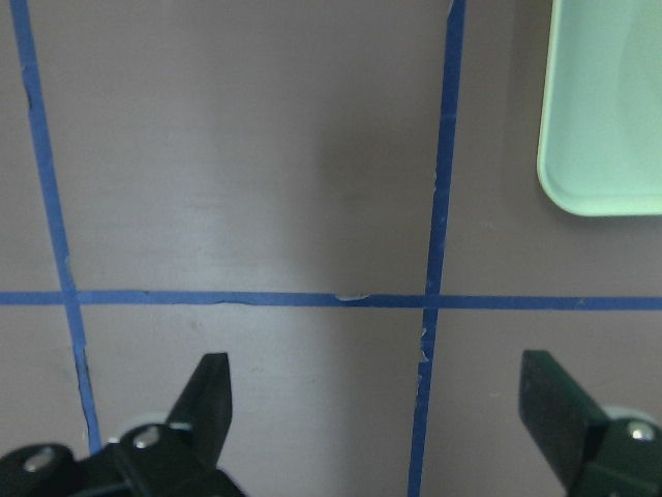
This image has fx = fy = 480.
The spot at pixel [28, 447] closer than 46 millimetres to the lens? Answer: No
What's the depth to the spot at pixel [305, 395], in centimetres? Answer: 34.1 centimetres
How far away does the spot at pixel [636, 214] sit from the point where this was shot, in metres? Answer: 0.304 metres
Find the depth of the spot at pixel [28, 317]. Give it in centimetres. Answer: 32.3 centimetres
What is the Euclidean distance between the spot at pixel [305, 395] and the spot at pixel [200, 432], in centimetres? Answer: 23.6 centimetres
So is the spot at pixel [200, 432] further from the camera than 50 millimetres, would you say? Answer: Yes
